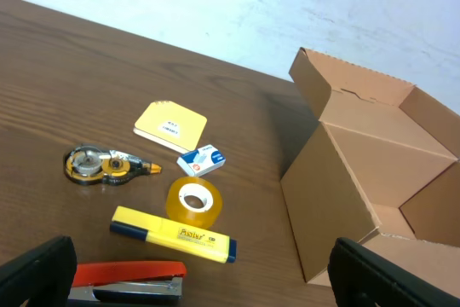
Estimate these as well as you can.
Which of the red stapler @ (131, 281) or the yellow spiral-bound notepad @ (169, 124) would a ball rolled straight from the camera at constant speed hit first, if aimed at each in turn?
the red stapler

If a tool sits on the left side of the red stapler @ (131, 281) in the camera's view and pushes it sideways, will the red stapler @ (131, 281) move away from the gripper?
no

Someone who gets it wrong says the red stapler @ (131, 281) is on which side of the gripper in the camera view, right or left?
right

